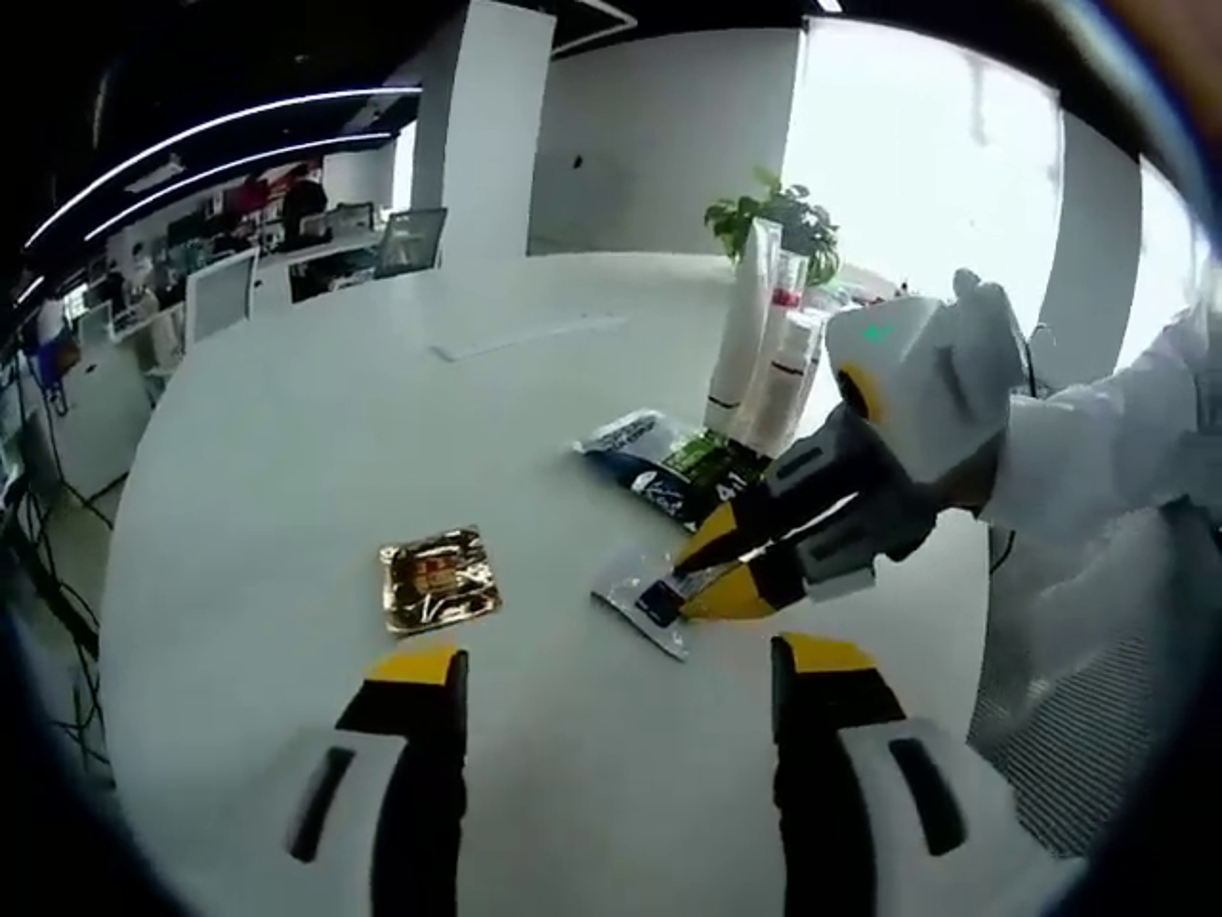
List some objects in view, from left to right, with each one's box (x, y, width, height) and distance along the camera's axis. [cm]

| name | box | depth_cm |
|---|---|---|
| office chair | [300, 214, 28, 29] | 216.3 |
| office chair | [325, 203, 49, 34] | 237.0 |
| office chair | [374, 208, 73, 71] | 167.8 |
| gold foil packet | [380, 527, 120, 109] | 20.0 |
| white plastic strip | [432, 315, 194, 48] | 43.7 |
| dark blue green packet | [575, 409, 196, 122] | 29.3 |
| green potted plant | [705, 168, 135, 119] | 83.2 |
| white tube | [705, 218, 76, 218] | 28.0 |
| white tube | [743, 311, 76, 147] | 30.1 |

